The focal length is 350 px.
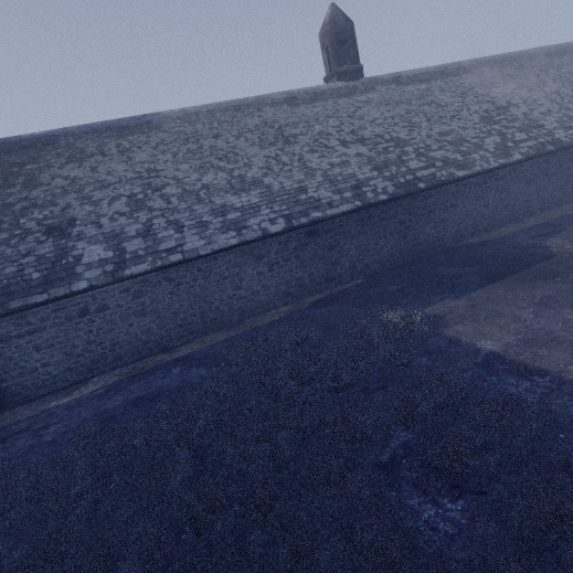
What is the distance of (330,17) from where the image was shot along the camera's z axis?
62.3ft

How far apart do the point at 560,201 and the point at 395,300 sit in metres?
13.3

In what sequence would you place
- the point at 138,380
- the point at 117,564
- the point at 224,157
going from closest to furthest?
the point at 117,564 < the point at 138,380 < the point at 224,157

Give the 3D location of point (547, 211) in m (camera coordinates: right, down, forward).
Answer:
(13.02, -3.82, 18.23)

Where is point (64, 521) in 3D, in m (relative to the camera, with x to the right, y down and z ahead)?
(-3.53, 3.72, 5.59)

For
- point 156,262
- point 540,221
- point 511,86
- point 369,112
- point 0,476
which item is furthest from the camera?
point 511,86

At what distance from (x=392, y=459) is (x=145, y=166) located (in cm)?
1363

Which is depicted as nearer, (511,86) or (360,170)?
(360,170)

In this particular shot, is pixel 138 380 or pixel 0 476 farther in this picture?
pixel 138 380

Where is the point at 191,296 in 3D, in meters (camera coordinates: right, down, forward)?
(-3.34, 0.32, 12.23)

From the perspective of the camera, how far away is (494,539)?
4.03m

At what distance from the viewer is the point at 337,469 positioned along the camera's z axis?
514cm

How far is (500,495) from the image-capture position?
182 inches

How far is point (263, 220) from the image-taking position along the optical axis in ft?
42.9

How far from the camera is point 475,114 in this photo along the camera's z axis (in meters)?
19.0

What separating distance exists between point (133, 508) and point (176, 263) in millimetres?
7583

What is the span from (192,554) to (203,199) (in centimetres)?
1129

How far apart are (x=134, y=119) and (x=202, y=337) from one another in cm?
1106

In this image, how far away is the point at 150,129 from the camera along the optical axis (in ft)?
51.6

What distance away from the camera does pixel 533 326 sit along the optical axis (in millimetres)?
8476

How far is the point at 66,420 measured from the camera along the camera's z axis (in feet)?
29.9

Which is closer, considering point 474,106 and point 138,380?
point 138,380

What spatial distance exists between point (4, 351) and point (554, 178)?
79.9 ft
